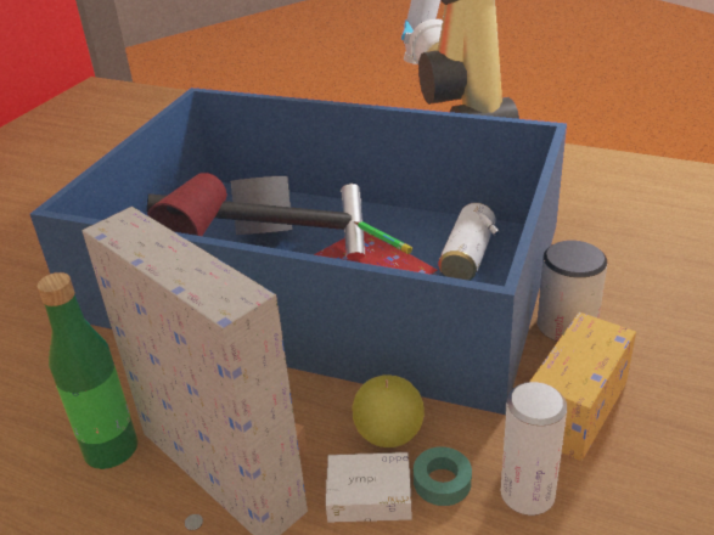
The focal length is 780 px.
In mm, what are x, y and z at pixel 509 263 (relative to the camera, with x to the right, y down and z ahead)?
(215, -6, 1100)

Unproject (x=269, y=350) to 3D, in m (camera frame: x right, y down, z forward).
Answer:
(-0.073, 0.069, 0.645)

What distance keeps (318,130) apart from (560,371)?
0.577 m

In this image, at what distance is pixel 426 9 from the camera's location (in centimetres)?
140.2

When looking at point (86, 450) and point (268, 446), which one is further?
point (86, 450)

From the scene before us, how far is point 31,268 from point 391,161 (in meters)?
0.568

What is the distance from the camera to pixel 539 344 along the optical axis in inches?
37.99

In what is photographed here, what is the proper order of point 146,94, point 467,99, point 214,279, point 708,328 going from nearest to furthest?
point 214,279
point 708,328
point 467,99
point 146,94

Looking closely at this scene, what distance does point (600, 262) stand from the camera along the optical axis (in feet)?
2.991

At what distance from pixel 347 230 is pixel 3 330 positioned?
48.7 cm

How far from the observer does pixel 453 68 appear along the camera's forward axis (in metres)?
1.174

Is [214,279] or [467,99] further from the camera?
[467,99]

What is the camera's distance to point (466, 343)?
0.834 metres

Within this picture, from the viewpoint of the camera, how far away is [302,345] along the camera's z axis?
0.925m

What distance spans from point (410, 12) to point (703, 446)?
92.7cm

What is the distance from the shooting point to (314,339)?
91.2 centimetres

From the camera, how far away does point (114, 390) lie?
806 mm
